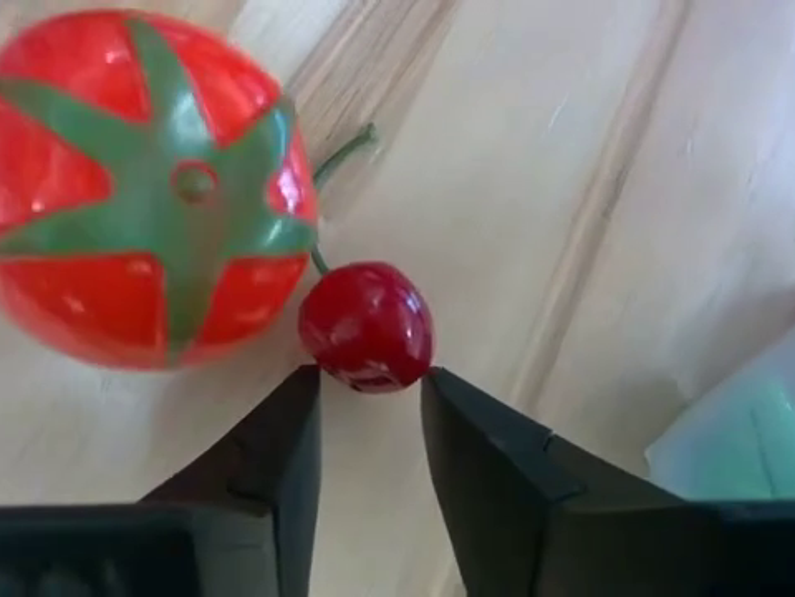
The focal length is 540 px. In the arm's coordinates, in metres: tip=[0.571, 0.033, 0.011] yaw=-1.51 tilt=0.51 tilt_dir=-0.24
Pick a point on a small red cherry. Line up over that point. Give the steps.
Small red cherry: at (368, 325)
Going straight down, the gripper lands at: (386, 388)
Gap right in the image: about -0.005 m
Gap up in the image: about 0.012 m
Image right, in the arm's axes = (cos(yaw), sin(yaw)) = (cos(-1.51), sin(-1.51)) = (0.061, -0.998)
Image up, in the arm's axes = (-sin(yaw), cos(yaw)) = (0.998, 0.061)
Move = gap right * image right + gap up * image up = -0.005 * (0.061, -0.998) + 0.012 * (0.998, 0.061) = (0.012, 0.006) m
Target = tip + move = (0.571, 0.033) + (0.012, 0.006) = (0.583, 0.039) m
Distance to move = sqrt(0.012^2 + 0.006^2) = 0.013 m
Already lined up (within 0.02 m)? 0.013 < 0.02, so yes
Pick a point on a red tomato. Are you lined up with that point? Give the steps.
Red tomato: at (130, 186)
Going straight down, the gripper lands at: (386, 388)
Gap right in the image: about -0.045 m
Gap up in the image: about 0.030 m
Image right, in the arm's axes = (cos(yaw), sin(yaw)) = (cos(-1.51), sin(-1.51)) = (0.061, -0.998)
Image up, in the arm's axes = (-sin(yaw), cos(yaw)) = (0.998, 0.061)
Move = gap right * image right + gap up * image up = -0.045 * (0.061, -0.998) + 0.030 * (0.998, 0.061) = (0.027, 0.047) m
Target = tip + move = (0.571, 0.033) + (0.027, 0.047) = (0.598, 0.080) m
Distance to move = sqrt(0.027^2 + 0.047^2) = 0.054 m
Lined up (within 0.02 m)? 0.054 >= 0.02, so no
